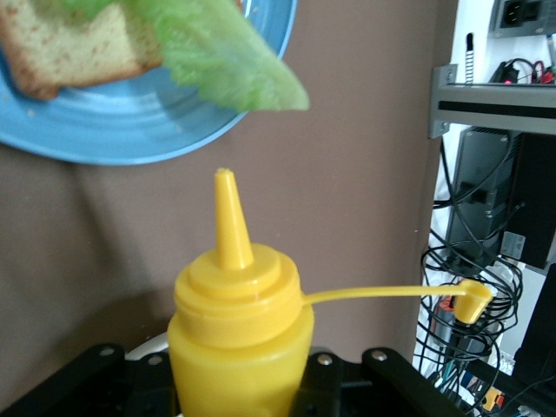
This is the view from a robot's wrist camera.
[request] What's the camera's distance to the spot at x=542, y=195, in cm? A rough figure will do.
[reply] approximately 50 cm
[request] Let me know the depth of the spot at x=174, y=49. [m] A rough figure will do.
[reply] approximately 0.15 m
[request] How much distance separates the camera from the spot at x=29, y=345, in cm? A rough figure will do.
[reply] approximately 18 cm
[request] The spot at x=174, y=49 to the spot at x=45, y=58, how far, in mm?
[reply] approximately 51 mm
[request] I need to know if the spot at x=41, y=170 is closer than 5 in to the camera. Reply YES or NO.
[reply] NO
